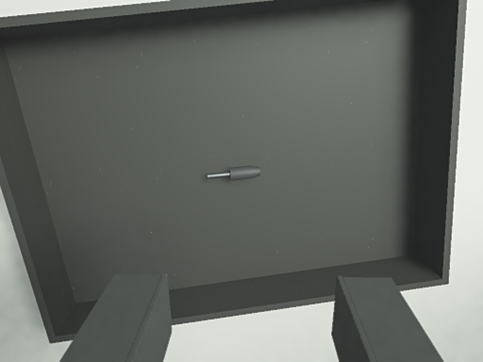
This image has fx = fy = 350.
How far are you from the plug? Measure from the fingertips.
A) 7.0 in
B) 3.9 in
Answer: A)
Is the pointing axis of your fingers within 1 in of the tray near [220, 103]?
A) Yes
B) No
Answer: B)
Point [65, 256] left of the gripper?
A) Yes
B) No
Answer: A)
what in-plane offset gets the end effector aligned with point [141, 86] in the wrist cam view
A) 3.1 in to the left, then 1.6 in down
B) 3.1 in to the right, then 1.6 in up
C) 3.1 in to the right, then 1.6 in down
D) 3.1 in to the left, then 1.6 in up
Answer: D)
Which way is point [419, 205] from the fingertips, left or right, and how far?
A) 5.4 in to the left
B) 5.4 in to the right
Answer: B)
